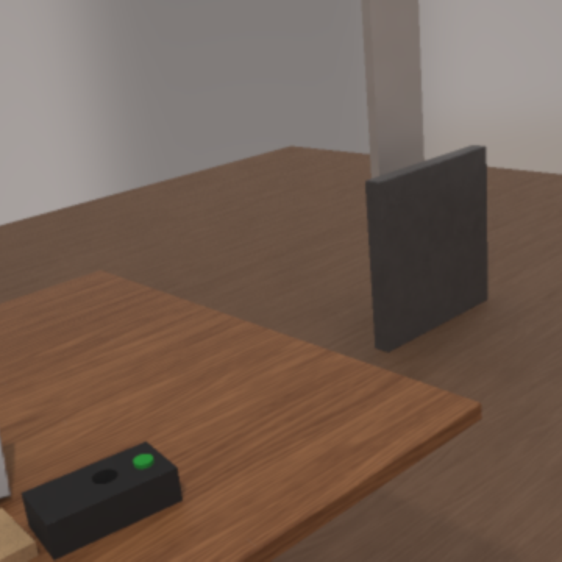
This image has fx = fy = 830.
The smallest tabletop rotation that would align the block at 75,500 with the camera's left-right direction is 36 degrees.
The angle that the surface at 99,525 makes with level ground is 90 degrees.
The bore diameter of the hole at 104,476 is 0.034 meters.
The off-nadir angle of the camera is 70 degrees.
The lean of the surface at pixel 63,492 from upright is 90 degrees.
